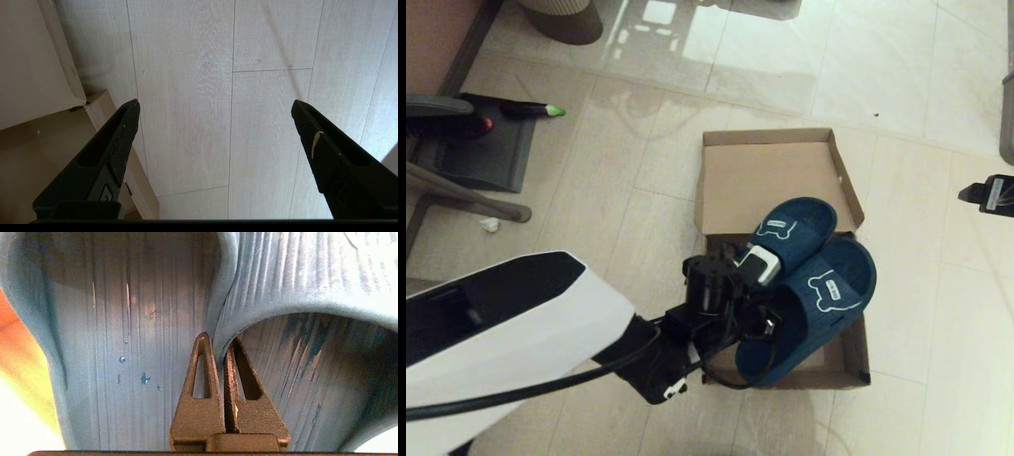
1. Distance between the point at (39,416) and the point at (33,427) please
(in m) Round it.
0.02
2. Is the point at (17,433) out past 0.5 meters from the camera?
no
3. How far apart, point to point, are the point at (9,368) and the point at (17,433) in m? Round it.
0.10
4. Looking at this photo, what's the depth of the point at (12,443) in m? Round it.
0.31
5. Could you check if the point at (9,411) is closer to the camera than 0.7 meters?
yes
6. How far is the point at (33,427) from me, looking through this camera in m? Round it.
0.32
7. How far into the scene is the point at (39,416), counting from the camera in m? Round it.
0.32
